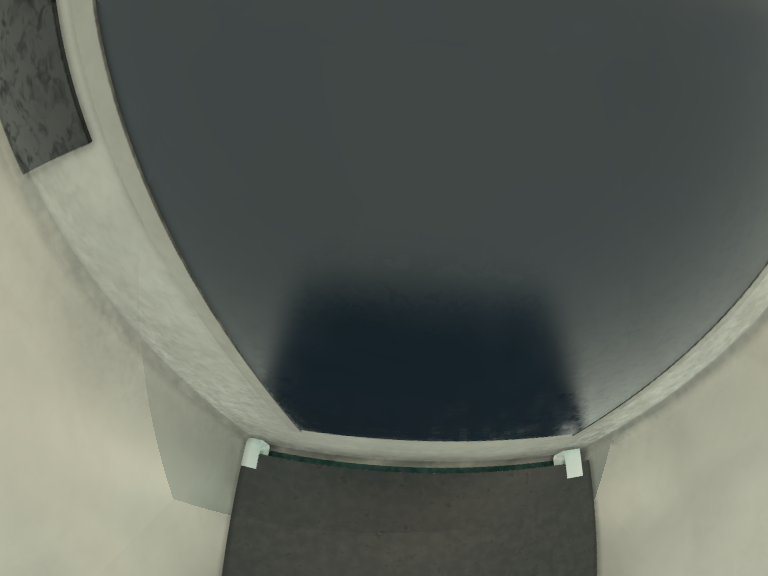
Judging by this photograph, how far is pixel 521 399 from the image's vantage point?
26.90 inches

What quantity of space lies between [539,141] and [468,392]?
0.55m

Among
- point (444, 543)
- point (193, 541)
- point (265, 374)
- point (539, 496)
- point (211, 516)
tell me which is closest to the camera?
point (265, 374)

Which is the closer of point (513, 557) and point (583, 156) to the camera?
point (583, 156)

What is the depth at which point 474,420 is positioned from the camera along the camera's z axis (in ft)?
2.65

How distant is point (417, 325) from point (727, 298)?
0.67 m

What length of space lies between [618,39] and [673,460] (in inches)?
49.91

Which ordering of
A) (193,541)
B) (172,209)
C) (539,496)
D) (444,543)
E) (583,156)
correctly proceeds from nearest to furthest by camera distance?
(583,156), (172,209), (193,541), (444,543), (539,496)

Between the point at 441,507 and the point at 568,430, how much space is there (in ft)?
2.04

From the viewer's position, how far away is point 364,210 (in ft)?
1.05

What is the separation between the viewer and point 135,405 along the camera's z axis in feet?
1.97

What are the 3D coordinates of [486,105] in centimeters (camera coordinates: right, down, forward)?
(8.8, -15.6, 22.5)

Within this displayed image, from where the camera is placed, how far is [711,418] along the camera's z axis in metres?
0.53

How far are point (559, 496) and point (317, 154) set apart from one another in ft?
5.32

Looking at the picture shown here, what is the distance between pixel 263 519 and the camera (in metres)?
1.03

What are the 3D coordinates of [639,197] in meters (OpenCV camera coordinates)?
(0.292, -0.104, 0.262)

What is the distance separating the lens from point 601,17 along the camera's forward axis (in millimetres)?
141

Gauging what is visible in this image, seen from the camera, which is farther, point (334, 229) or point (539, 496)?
point (539, 496)

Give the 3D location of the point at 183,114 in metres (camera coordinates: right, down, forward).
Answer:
(-0.202, -0.175, 0.235)

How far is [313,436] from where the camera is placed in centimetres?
108.9

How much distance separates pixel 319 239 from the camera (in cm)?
35.5

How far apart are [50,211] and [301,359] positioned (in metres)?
0.59

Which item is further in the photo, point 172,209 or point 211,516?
point 211,516
